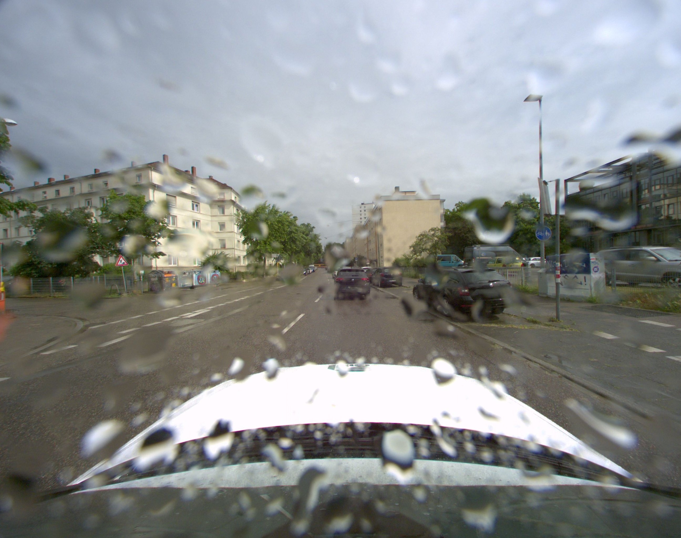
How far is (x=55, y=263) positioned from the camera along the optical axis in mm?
21815

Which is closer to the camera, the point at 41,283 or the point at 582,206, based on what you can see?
the point at 41,283

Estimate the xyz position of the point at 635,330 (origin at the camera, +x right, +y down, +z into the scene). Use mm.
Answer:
(5916, 1272, 5198)

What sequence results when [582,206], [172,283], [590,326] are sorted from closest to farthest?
[590,326] < [172,283] < [582,206]

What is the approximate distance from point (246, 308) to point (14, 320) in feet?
27.8

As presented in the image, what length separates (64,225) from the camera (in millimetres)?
20193

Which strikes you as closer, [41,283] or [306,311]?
[306,311]

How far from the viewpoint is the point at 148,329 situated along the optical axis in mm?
6700

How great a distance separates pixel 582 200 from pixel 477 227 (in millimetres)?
18117

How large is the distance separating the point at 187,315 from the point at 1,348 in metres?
3.71

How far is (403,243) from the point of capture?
53860mm

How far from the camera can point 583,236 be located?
156 feet

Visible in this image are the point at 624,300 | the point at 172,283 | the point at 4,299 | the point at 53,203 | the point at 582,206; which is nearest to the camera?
the point at 624,300

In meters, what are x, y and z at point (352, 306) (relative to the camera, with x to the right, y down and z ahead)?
(0.29, 1.49, 9.83)

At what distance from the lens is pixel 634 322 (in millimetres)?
5771

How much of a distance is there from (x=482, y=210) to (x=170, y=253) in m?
69.6

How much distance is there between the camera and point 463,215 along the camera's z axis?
54843mm

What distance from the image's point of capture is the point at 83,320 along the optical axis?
905 centimetres

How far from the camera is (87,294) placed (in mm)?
20680

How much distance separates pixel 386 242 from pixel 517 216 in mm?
27245

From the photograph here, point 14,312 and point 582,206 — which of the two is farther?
point 582,206

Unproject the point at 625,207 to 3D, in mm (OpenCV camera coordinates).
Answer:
(44462, -9414, 40466)

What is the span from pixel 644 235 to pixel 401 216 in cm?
3701
